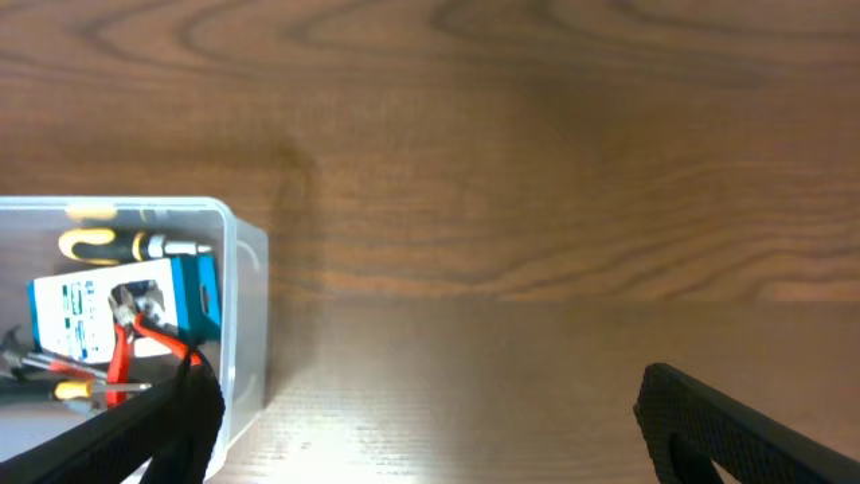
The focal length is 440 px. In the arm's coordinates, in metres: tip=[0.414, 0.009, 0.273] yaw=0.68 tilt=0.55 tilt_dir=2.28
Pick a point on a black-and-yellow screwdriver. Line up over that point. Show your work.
Black-and-yellow screwdriver: at (97, 246)
Spot straight below the gripper: (431, 320)
Offset right in the image ≈ -0.276 m
Offset up in the image ≈ 0.059 m
Image right, in the arm's axes = (cos(yaw), sin(yaw)) = (cos(0.68), sin(0.68)) = (0.778, 0.629)
Image up, in the arm's axes = (-sin(yaw), cos(yaw)) = (-0.629, 0.778)
Move = offset right × image right + offset up × image up = -0.276 × (0.778, 0.629) + 0.059 × (-0.629, 0.778) = (-0.252, -0.128) m
Target = tip + move = (0.414, 0.009) + (-0.252, -0.128) = (0.162, -0.119) m
Length of the move = √((-0.252)² + (-0.128)²) = 0.283 m
Lined up before the move (within 0.02 m)? 0.283 ≥ 0.02, so no
